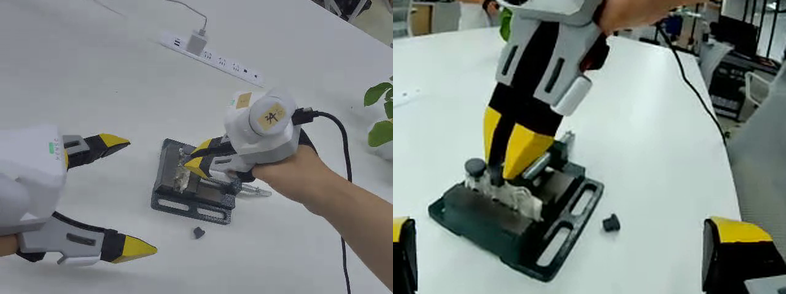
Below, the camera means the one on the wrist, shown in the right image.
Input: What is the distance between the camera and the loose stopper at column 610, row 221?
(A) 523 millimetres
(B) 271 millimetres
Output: B
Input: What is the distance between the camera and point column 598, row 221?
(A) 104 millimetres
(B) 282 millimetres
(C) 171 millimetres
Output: B
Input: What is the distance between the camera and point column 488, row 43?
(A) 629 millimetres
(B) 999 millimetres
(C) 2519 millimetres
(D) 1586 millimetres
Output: B
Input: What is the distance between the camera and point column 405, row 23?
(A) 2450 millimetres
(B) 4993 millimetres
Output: A
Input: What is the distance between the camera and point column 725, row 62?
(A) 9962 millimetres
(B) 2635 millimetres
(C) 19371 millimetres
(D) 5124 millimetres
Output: B
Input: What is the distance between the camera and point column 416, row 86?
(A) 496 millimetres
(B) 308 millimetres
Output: A
